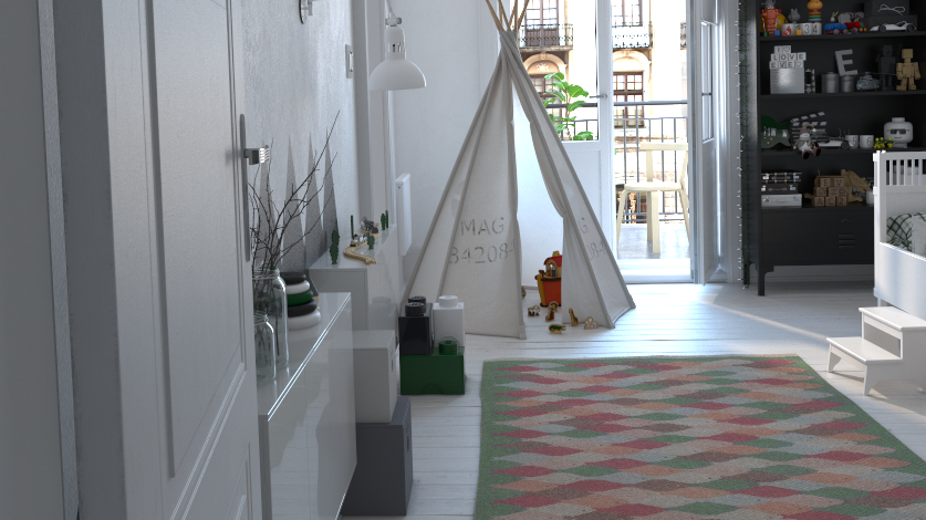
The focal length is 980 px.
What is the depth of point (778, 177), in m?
5.350
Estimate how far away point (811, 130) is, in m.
5.405
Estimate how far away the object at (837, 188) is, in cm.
540.2
